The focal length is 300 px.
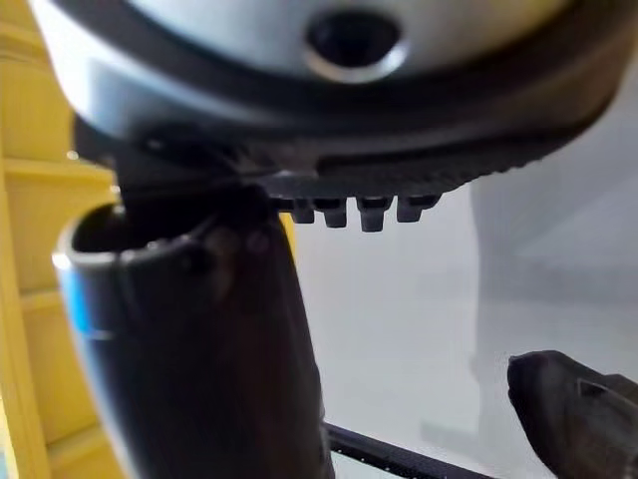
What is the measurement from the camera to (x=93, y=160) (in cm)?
5.8

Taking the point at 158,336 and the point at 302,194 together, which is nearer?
the point at 158,336

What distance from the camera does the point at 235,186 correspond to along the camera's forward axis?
0.063 metres

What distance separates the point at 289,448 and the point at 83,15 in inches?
3.57

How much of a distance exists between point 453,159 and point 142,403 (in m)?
0.077

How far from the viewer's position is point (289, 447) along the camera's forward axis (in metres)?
0.070

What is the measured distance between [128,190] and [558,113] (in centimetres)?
8.4

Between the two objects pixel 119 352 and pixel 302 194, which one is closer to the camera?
pixel 119 352

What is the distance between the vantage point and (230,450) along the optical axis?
61mm

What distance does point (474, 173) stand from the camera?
0.071m

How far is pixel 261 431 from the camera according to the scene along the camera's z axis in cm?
6.2

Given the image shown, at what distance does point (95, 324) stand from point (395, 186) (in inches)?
2.62

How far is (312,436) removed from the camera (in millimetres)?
75

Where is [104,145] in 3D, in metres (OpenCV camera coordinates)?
(-0.042, -0.019, 0.057)

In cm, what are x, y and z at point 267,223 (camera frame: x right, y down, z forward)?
(-1.3, -0.5, 6.6)

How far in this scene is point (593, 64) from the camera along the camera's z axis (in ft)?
0.175

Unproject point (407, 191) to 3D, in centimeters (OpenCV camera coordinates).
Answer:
(2.1, -1.4, 7.8)

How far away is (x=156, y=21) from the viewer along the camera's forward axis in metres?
0.048

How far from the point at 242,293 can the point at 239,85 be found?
0.037 meters
